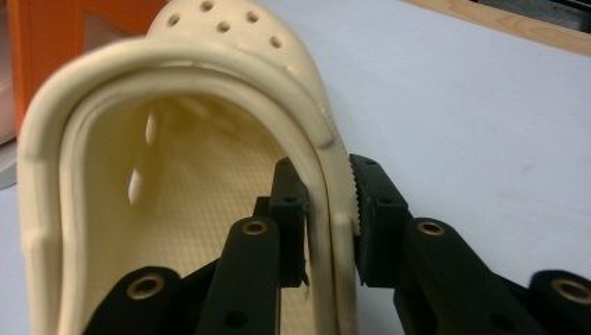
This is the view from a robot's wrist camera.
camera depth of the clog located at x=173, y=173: 164 mm
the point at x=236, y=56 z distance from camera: 79 mm
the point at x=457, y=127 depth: 195 mm
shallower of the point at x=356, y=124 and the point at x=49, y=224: the point at x=49, y=224
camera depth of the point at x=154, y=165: 156 mm
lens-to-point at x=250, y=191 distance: 167 mm
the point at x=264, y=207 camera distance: 86 mm
